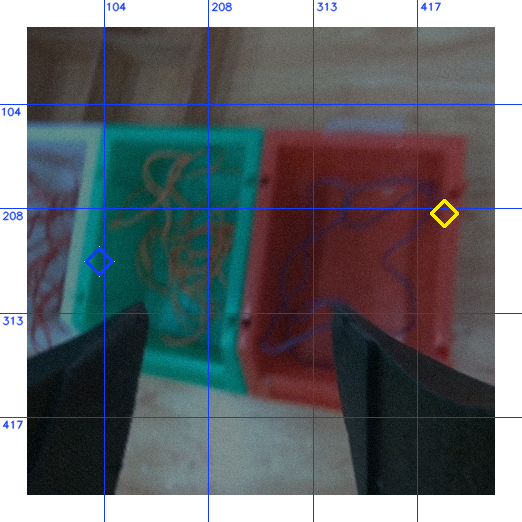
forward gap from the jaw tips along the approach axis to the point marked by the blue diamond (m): 0.109
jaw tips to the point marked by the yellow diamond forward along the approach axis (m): 0.091
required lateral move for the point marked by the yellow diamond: right
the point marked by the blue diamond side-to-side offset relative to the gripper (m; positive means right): -0.107
